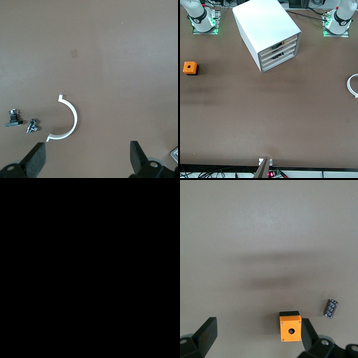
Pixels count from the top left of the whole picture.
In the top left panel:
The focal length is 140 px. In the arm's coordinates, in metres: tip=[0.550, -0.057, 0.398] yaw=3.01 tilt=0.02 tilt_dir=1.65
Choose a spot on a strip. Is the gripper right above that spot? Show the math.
Strip: pixel (75, 116)
Going straight down, the gripper lands at: (94, 95)
Offset right in the image ~ -0.075 m
Offset up in the image ~ -0.079 m
Image right, in the arm's axes = (cos(yaw), sin(yaw)) = (cos(3.01), sin(3.01)) = (-0.991, 0.131)
Image up, in the arm's axes = (-sin(yaw), cos(yaw)) = (-0.131, -0.991)
Move = offset right * image right + offset up * image up = -0.075 * (-0.991, 0.131) + (-0.079) * (-0.131, -0.991) = (0.085, 0.068) m
Target = tip + move = (0.550, -0.057) + (0.085, 0.068) = (0.635, 0.011) m
Distance to move = sqrt(0.085**2 + 0.068**2) = 0.109 m
Lined up (within 0.02 m)? 0.109 >= 0.02, so no
